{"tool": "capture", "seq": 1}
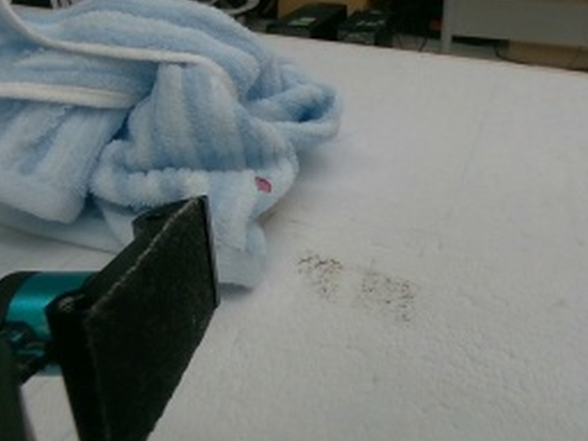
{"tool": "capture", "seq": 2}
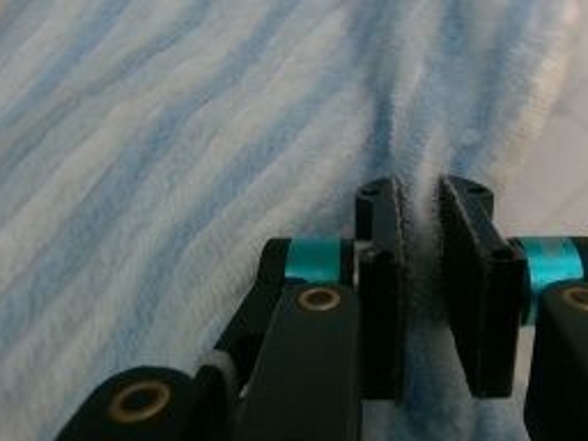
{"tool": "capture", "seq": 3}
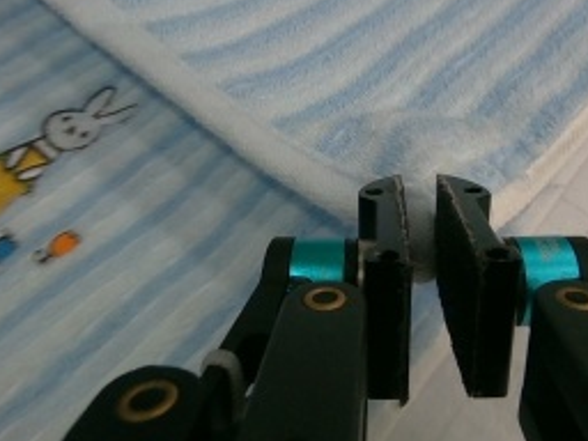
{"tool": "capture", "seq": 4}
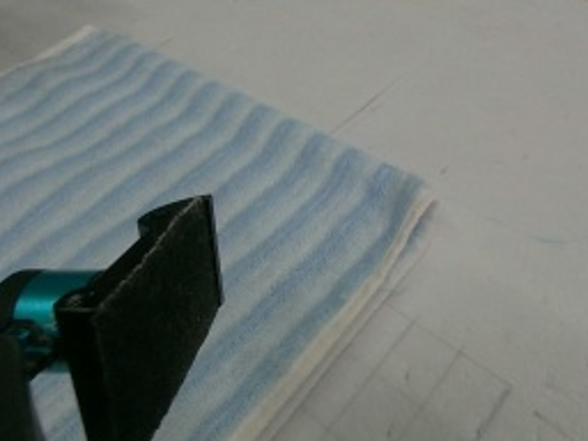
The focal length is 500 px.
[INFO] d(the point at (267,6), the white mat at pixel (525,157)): 21 cm
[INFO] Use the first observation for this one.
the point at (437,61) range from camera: 40 cm
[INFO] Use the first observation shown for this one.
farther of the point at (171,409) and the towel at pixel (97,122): the towel at pixel (97,122)
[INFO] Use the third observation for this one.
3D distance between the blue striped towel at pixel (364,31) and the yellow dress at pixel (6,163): 13 cm
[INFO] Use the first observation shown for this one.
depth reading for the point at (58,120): 21 cm
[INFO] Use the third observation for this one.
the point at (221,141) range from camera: 16 cm
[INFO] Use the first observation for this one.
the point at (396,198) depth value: 24 cm
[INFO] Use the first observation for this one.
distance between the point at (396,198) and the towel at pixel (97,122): 13 cm
